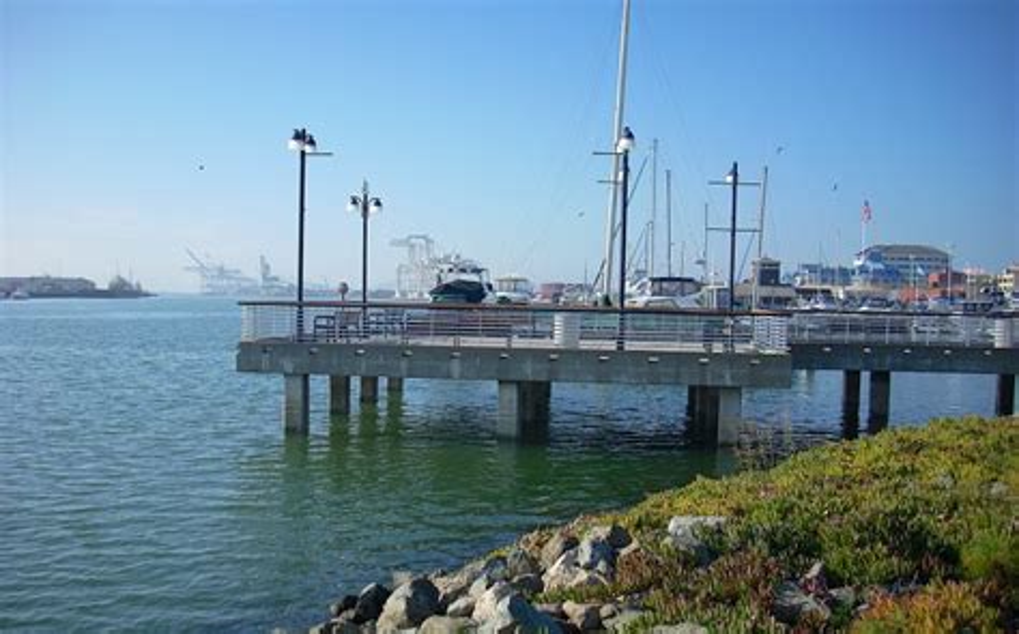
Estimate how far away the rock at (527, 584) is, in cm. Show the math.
Edge pixels: (511, 583), (543, 583)
Physical span ≈ 36.6 cm
Apparent span = 543 - 511 = 32 px
Focal length ≈ 900 px
Depth = focal length * physical span / apparent span = 900 * 36.6 / 32 = 1029.4 cm
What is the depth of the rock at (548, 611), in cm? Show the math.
Edge pixels: (535, 604), (566, 620)
Physical span ≈ 32.5 cm
Apparent span = sqrt((566 - 535)^2 + (620 - 604)^2) = 35 px
Depth = focal length * physical span / apparent span = 900 * 32.5 / 35 = 835.7 cm
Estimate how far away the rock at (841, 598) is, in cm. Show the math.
Edge pixels: (828, 594), (858, 594)
Physical span ≈ 27.6 cm
Apparent span = 858 - 828 = 30 px
Depth = focal length * physical span / apparent span = 900 * 27.6 / 30 = 828.0 cm
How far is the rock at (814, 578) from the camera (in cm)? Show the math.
Edge pixels: (817, 560), (818, 596)
Physical span ≈ 34.7 cm
Apparent span = sqrt((818 - 817)^2 + (596 - 560)^2) = 36 px
Depth = focal length * physical span / apparent span = 900 * 34.7 / 36 = 867.5 cm
